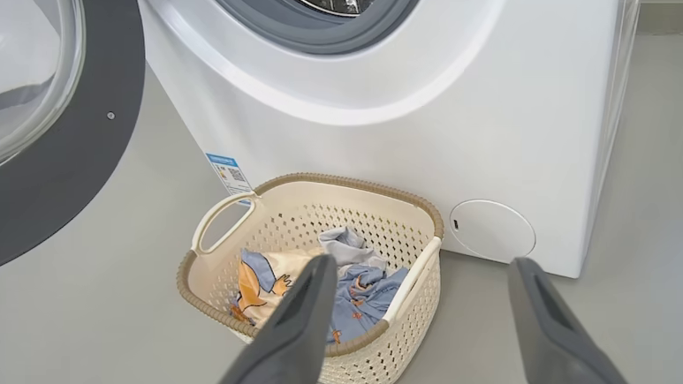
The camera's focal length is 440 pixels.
1. Please identify which of point (27, 156) and point (166, 8) is nearest the camera.
Point (27, 156)
2. I need to know: is point (658, 11) nearer the camera than point (343, 190) is? Answer yes or no.
No
3. Please tell me the depth of point (232, 36) as seen from the camera. In mm, please.
532 mm
